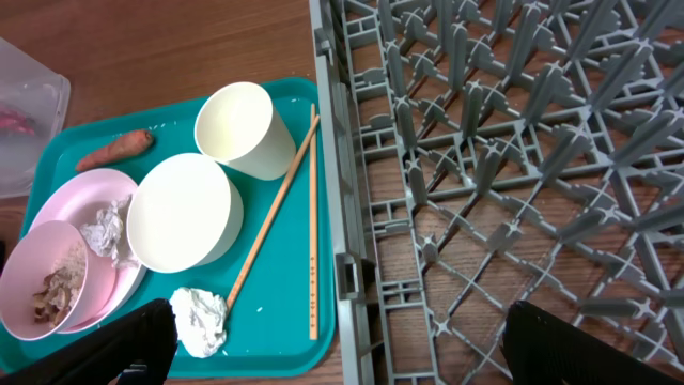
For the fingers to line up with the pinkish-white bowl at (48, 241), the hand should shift 334 millimeters left.
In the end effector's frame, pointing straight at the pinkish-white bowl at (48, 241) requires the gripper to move down.
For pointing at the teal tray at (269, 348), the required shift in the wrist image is down.
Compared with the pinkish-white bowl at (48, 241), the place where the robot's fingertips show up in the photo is lower.
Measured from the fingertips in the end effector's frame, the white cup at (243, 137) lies 98 millimeters left, 24 millimeters down and 265 millimeters forward.
